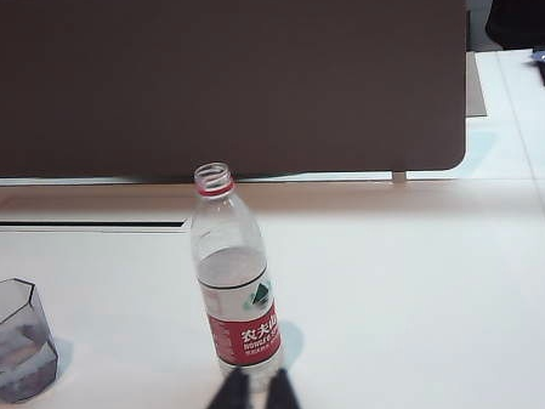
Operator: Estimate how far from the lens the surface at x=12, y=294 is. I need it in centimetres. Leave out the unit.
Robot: 59.7
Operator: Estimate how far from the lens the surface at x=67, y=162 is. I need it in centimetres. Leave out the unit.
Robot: 99.9
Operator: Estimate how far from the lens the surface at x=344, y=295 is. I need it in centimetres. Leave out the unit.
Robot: 64.7
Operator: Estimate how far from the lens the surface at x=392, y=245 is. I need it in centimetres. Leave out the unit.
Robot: 71.5
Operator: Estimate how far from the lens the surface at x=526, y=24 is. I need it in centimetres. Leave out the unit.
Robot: 242.4
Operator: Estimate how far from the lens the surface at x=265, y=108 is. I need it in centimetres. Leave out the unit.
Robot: 83.9
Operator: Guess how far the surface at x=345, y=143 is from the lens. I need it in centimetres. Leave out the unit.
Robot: 83.8
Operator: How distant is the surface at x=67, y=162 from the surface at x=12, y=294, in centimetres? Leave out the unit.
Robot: 44.5
